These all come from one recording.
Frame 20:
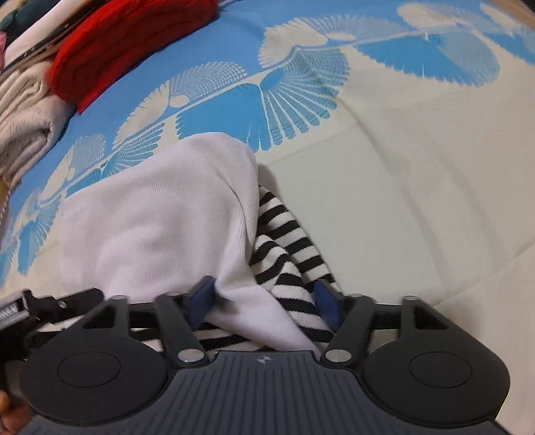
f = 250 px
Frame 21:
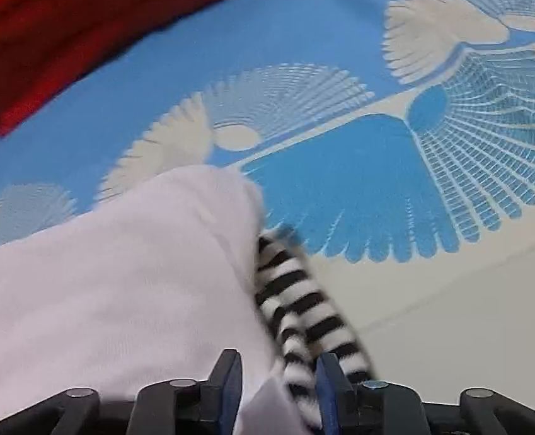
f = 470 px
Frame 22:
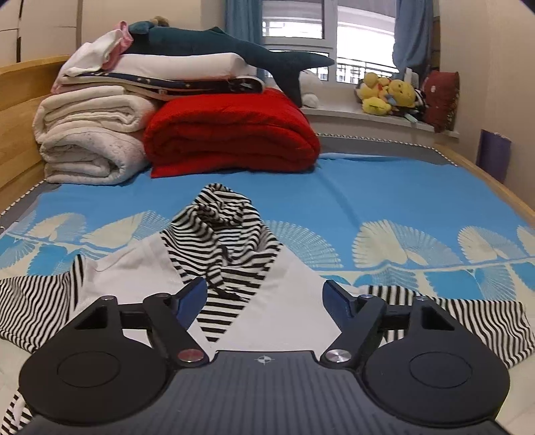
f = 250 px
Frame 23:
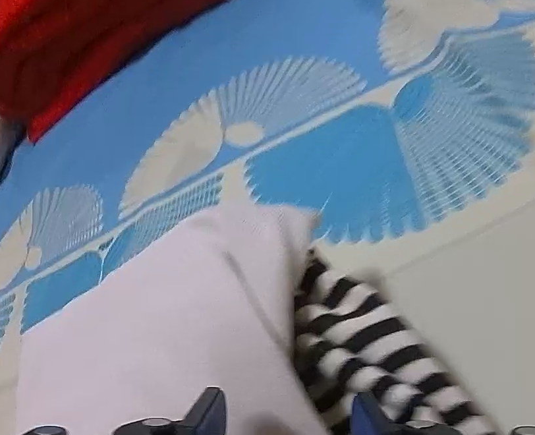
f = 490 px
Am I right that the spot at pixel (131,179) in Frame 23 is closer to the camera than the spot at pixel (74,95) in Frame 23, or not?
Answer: yes
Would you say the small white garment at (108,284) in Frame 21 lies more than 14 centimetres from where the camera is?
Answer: yes
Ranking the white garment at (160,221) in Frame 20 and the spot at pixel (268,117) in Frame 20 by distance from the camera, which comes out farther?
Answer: the spot at pixel (268,117) in Frame 20
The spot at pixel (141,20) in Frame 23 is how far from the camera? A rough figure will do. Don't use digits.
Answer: seventy-seven centimetres
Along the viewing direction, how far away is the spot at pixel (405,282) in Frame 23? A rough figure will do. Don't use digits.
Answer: twenty-eight centimetres
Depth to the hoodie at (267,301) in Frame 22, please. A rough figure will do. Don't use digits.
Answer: thirty-eight centimetres
